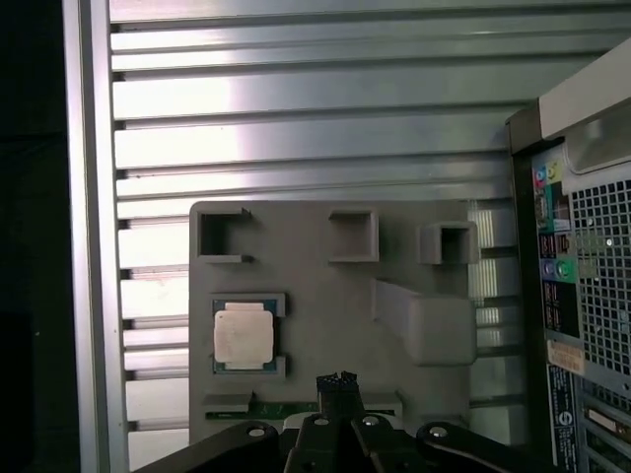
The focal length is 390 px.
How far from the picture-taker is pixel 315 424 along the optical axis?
111mm

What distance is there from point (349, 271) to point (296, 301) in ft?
0.155

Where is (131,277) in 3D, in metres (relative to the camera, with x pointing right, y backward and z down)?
(-0.144, -0.309, 0.029)

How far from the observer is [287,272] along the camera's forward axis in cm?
30.4

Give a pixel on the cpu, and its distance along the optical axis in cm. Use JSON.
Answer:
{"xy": [244, 334], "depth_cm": 28.6}

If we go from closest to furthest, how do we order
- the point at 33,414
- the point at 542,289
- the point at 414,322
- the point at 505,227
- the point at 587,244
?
the point at 414,322, the point at 587,244, the point at 542,289, the point at 505,227, the point at 33,414

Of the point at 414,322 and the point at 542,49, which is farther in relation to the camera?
the point at 542,49

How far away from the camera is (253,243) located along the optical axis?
0.305m

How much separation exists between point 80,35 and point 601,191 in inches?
15.52

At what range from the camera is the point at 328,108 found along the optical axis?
1.035 feet

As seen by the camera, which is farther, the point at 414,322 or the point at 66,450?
the point at 66,450

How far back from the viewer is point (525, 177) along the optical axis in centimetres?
29.8

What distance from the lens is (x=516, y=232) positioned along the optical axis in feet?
0.984

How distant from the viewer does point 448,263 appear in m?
0.307

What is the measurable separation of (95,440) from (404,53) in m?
0.395

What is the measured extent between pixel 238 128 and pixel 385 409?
0.241 m

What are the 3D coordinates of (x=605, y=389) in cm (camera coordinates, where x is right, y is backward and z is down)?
(18.2, -24.1, 9.3)

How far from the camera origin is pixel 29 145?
1137 millimetres
